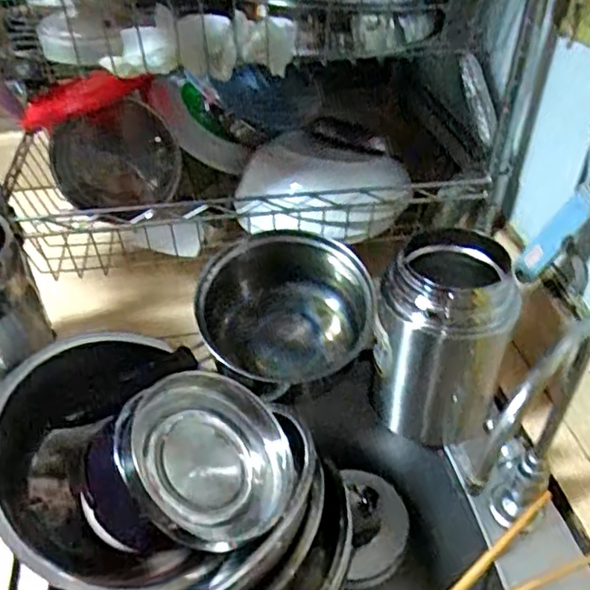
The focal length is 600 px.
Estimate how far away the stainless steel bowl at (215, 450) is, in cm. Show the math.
Endpoints: (203, 370), (203, 551)
Physical size ≈ 13.8 cm
Size in the image = 551 - 370 = 181 px
Distance = focal length · physical size / size in the image = 600 · 13.8 / 181 = 45.7 cm
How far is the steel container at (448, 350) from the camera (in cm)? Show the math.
Endpoints: (471, 230), (406, 438)
Physical size ≈ 18.7 cm
Size in the image = √((471 - 406)² + (438 - 230)²) = 218 px
Distance = focal length · physical size / size in the image = 600 · 18.7 / 218 = 51.5 cm
